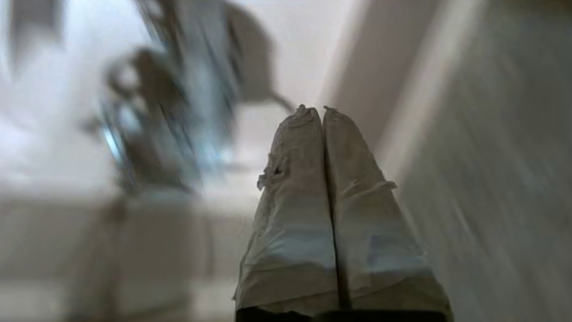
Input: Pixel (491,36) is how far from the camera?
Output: 37.3 cm, roughly.
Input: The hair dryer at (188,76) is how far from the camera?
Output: 34.5 cm, roughly.
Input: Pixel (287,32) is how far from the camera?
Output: 35.0 cm, roughly.
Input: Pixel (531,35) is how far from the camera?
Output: 33.5 cm, roughly.
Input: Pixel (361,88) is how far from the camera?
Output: 39.6 cm, roughly.
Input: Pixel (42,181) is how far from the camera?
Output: 36.0 cm, roughly.
